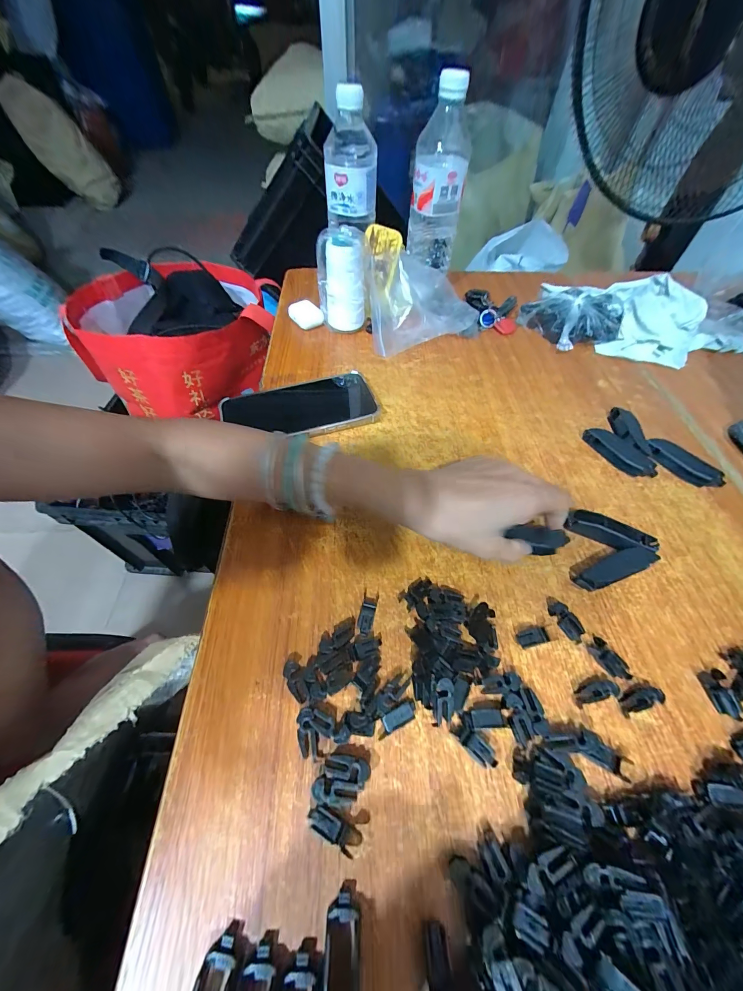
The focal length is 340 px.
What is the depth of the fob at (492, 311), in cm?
50.7
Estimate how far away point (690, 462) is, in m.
0.33
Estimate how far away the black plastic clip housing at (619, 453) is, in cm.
34.7
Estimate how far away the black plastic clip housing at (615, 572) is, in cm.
27.8
